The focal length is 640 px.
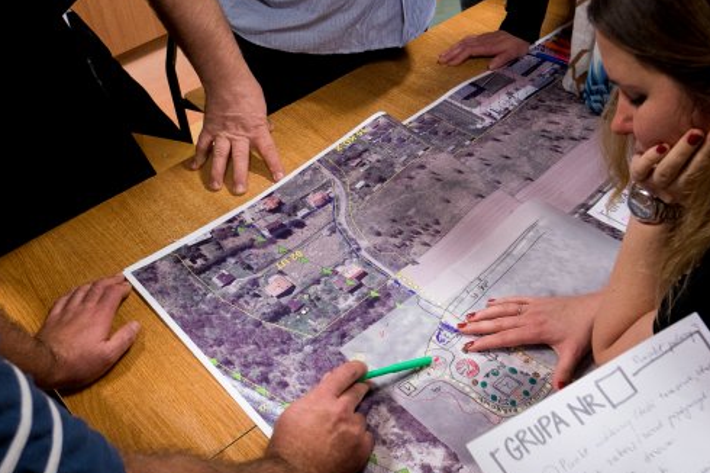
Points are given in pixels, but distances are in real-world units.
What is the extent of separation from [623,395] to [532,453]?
3.8 inches

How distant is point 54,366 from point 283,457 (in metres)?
0.30

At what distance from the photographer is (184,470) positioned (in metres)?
0.55

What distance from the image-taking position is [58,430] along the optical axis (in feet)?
1.41

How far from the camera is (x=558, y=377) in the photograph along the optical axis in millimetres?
695

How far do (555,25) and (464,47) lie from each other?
0.74ft

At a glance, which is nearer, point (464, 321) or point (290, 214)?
point (464, 321)

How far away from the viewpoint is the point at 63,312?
0.79 metres

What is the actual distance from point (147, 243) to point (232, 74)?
36 centimetres

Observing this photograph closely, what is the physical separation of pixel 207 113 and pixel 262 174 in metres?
0.18

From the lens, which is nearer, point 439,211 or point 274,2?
point 439,211

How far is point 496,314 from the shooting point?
0.75 metres

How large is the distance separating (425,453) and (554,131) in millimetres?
599

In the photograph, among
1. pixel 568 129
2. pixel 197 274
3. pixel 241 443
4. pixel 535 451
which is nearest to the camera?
pixel 535 451

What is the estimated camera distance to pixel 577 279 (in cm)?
81

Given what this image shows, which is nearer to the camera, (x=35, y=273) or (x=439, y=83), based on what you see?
(x=35, y=273)

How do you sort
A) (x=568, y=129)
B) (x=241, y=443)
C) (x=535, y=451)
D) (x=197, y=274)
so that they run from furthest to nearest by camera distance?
(x=568, y=129) > (x=197, y=274) > (x=241, y=443) > (x=535, y=451)

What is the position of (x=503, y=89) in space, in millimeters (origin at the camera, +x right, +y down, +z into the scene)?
(257, -254, 1124)

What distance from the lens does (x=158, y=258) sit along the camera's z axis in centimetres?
86

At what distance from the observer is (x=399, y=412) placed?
0.68m

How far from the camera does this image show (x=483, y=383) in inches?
27.4

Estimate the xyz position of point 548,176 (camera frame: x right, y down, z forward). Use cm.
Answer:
(28, -9, 95)

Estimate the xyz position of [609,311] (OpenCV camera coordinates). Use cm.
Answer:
(28, 8, 72)
